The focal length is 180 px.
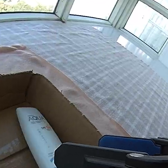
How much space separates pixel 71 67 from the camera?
49.2 cm

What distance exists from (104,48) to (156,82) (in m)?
0.288

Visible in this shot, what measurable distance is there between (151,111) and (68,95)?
0.306 meters

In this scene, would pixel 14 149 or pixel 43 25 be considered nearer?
pixel 14 149

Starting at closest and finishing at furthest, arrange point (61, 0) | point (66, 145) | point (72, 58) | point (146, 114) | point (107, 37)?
point (66, 145), point (146, 114), point (72, 58), point (61, 0), point (107, 37)

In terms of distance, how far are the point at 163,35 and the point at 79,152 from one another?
1519mm

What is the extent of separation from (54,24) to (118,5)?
32.39 inches

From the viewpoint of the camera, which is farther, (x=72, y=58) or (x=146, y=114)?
(x=72, y=58)

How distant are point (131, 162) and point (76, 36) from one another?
71.1 centimetres

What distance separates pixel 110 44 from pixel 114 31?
0.445 m

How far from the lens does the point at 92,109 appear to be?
0.378 meters

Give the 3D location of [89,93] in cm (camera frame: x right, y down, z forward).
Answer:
(1.3, 2.3, 42.9)

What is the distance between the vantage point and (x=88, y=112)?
0.362 m

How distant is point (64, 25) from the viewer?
82.4cm

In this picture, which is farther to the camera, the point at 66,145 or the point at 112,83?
the point at 112,83

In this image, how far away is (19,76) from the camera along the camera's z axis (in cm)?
25.8

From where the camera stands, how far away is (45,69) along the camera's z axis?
0.418 meters

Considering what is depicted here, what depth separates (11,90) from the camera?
25.9cm

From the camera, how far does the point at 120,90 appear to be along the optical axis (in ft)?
1.734

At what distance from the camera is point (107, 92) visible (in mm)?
476

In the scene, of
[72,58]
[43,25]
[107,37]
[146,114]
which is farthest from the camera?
[107,37]

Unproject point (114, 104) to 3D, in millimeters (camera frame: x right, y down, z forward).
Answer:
(78, 49, 446)

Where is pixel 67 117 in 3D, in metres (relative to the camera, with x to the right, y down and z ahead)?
(-0.024, 0.050, 0.259)
